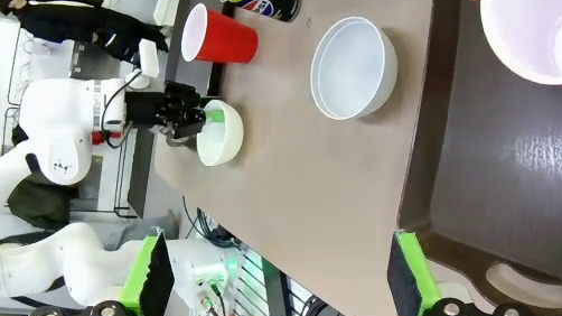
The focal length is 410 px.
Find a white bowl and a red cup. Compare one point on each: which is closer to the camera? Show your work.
White bowl: at (354, 67), depth ≈ 47.1 cm
Red cup: at (213, 38), depth ≈ 61.1 cm
Comparison: 47.1 < 61.1
Closer to the camera: white bowl
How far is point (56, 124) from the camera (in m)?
0.581
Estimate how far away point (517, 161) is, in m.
0.298
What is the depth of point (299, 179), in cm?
54.4
